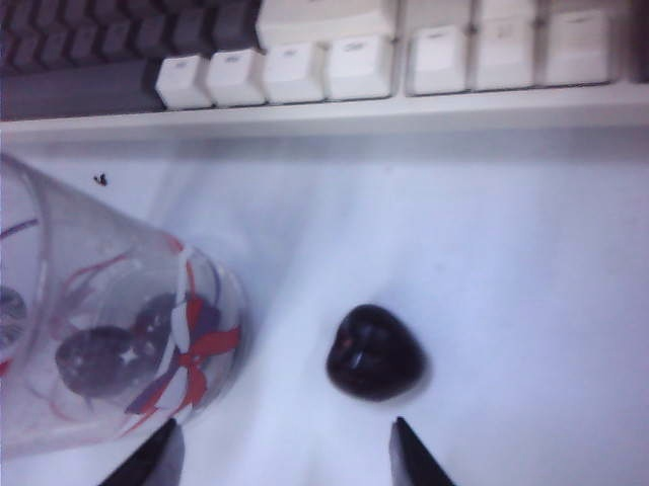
<question>Hey, is the hand aimed at the dark cherry at (x=375, y=361) to within about 0.6 inches? Return a boolean.</question>
<answer>false</answer>
<question>find the forward offset of the dark cherry at (x=375, y=361) from the fingertips along the gripper's axis
Tell me briefly.</question>
<answer>1.5 inches ahead.</answer>
